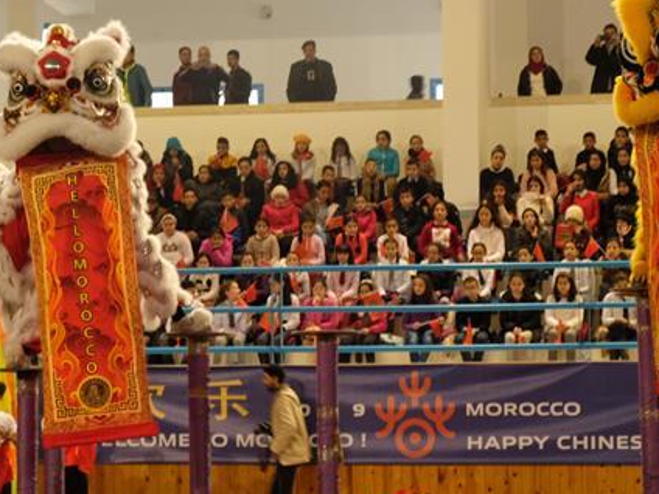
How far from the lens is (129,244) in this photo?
26.2 feet

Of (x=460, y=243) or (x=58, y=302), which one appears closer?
(x=58, y=302)

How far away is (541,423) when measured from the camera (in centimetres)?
1517

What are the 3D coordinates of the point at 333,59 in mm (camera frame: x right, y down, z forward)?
(60, -2882, 28723)

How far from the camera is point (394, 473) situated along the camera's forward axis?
1536 centimetres

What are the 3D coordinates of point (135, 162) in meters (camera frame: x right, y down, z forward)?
(-0.86, -0.38, 8.26)

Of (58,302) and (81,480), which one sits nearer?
(58,302)

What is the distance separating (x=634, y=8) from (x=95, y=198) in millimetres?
2401

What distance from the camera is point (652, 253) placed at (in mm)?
7477

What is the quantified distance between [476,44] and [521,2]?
2.65 metres

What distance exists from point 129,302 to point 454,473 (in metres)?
7.83

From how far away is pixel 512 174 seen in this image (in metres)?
20.6

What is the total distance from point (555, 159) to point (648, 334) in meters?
14.4

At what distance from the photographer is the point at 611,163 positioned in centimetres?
1965

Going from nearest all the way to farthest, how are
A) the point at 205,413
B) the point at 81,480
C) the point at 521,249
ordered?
1. the point at 205,413
2. the point at 81,480
3. the point at 521,249

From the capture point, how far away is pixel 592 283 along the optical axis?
1630 centimetres

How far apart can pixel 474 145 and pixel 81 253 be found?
1358cm

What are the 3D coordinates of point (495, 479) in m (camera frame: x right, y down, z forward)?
(1.34, 1.88, 15.25)

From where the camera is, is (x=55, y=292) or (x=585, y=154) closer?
(x=55, y=292)

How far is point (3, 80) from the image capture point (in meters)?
24.7

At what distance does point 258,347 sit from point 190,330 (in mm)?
7475

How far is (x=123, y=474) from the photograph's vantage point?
15.7 meters

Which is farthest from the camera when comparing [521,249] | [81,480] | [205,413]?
[521,249]
